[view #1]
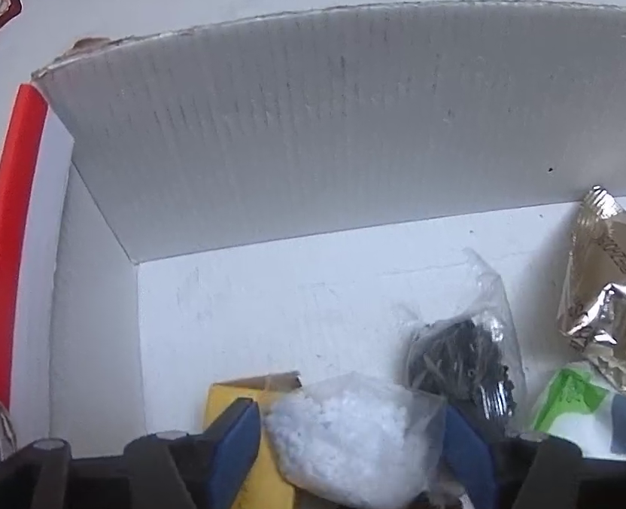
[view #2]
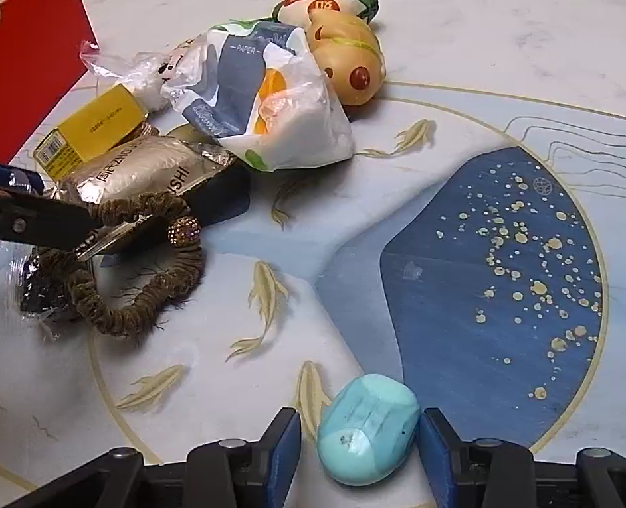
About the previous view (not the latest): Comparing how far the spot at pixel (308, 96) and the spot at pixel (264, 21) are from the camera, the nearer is the spot at pixel (264, 21).
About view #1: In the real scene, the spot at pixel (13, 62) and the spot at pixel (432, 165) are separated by 11in, point to point.
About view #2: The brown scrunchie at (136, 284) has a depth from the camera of 9in.
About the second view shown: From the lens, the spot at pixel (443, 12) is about 15in away.
